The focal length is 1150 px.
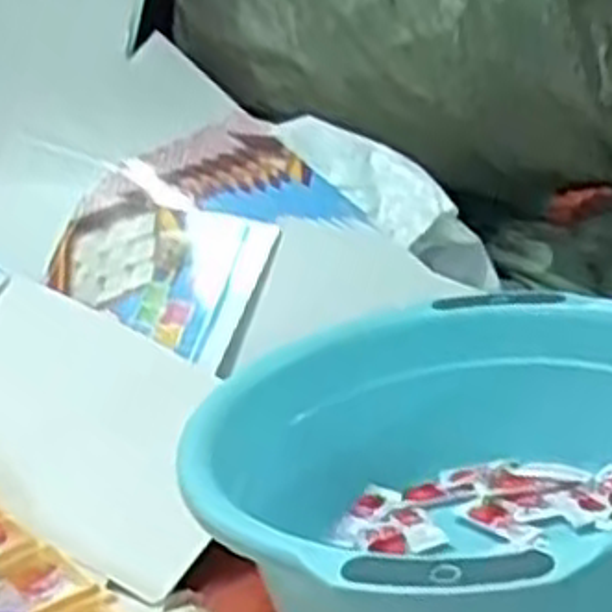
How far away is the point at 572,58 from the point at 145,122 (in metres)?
0.317

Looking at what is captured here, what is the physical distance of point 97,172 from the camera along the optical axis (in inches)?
33.88

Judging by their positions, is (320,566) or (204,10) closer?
(320,566)

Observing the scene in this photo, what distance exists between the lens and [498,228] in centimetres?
92.6

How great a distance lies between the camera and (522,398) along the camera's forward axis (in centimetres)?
71.7

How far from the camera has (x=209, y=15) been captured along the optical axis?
2.890ft

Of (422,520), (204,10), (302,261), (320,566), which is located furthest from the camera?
(204,10)

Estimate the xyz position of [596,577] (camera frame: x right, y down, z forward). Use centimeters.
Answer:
(11.4, 10.7, 43.5)

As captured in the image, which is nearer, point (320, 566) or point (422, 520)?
point (320, 566)

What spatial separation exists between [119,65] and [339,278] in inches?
8.88

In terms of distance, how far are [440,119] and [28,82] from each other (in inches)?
11.61

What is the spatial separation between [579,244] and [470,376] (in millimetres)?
344

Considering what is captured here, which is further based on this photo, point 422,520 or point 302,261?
point 302,261

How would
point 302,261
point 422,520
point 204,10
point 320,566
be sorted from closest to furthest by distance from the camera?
point 320,566
point 422,520
point 302,261
point 204,10

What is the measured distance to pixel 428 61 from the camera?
0.847m

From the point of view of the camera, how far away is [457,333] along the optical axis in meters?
0.681

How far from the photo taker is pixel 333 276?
0.787 meters

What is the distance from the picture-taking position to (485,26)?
83.9 centimetres

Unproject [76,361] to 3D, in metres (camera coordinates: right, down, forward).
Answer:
(-0.142, 0.036, 0.744)

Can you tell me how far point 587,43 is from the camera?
2.855ft

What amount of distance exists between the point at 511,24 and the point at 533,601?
51.6 centimetres

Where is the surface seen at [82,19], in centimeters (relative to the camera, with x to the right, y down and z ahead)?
(-15.4, -20.0, 86.4)

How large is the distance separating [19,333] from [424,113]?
333 mm
